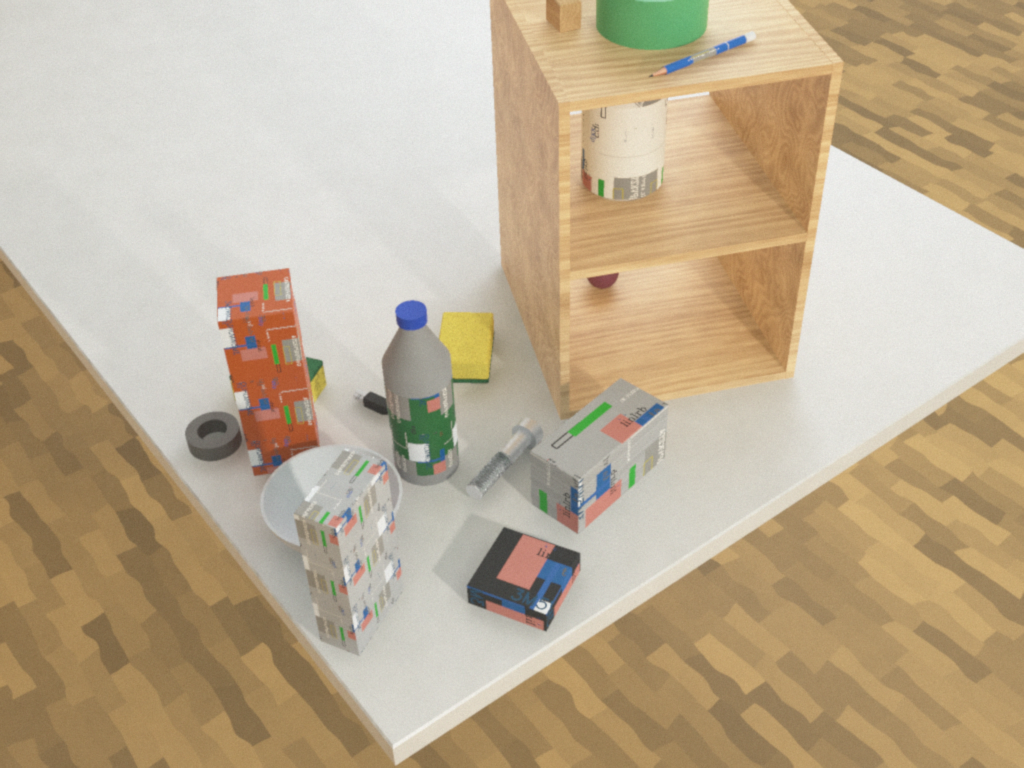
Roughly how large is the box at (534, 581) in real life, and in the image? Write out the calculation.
Real size ≈ 8.7 cm
Endpoints: (481, 562), (567, 593)
Size in pixels = √((567 − 481)² + (593 − 562)²) = 91 px
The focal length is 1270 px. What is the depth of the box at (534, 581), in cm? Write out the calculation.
Depth = focal length × real size / size in pixels = 1270 × 8.7 / 91 = 121.4 cm
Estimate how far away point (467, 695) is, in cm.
112.1
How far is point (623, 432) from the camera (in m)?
1.251
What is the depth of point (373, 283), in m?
1.572
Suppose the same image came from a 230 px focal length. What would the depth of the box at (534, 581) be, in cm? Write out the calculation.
Depth = focal length × real size / size in pixels = 230 × 8.7 / 91 = 22.0 cm
